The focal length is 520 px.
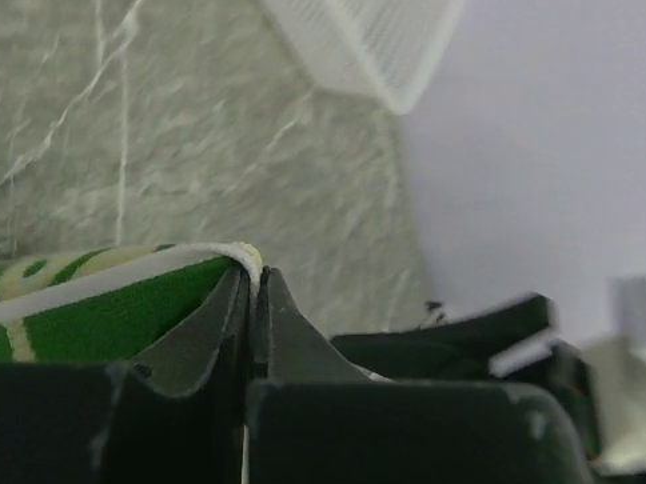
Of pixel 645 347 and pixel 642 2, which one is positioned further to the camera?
pixel 642 2

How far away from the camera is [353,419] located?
33 millimetres

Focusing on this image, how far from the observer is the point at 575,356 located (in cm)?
27.0

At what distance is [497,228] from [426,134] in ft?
0.512

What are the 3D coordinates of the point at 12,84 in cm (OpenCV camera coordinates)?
(-20.3, -10.3, 31.9)

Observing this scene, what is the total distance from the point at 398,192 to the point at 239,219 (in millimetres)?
288

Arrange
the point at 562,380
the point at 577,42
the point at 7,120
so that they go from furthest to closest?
the point at 577,42
the point at 7,120
the point at 562,380

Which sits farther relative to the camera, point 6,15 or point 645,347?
point 6,15

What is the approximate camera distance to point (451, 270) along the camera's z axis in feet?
2.524

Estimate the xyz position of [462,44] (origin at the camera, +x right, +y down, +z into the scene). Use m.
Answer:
(0.171, -0.242, 0.642)

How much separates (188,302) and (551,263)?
61.6 cm

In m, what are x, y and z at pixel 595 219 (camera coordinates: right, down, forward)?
(0.317, -0.027, 0.632)

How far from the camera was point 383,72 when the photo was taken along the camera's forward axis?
0.545m

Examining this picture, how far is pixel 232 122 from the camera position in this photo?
47.0cm

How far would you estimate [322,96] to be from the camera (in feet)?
1.874

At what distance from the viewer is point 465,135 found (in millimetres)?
683

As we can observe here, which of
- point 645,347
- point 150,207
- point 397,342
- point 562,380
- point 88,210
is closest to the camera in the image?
point 645,347

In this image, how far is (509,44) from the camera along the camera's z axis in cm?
61.2

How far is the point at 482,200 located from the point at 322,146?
0.823 ft

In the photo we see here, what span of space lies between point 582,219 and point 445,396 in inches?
26.61

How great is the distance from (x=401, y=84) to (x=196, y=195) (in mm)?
235

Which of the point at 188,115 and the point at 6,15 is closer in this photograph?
the point at 6,15

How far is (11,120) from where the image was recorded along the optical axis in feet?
1.050
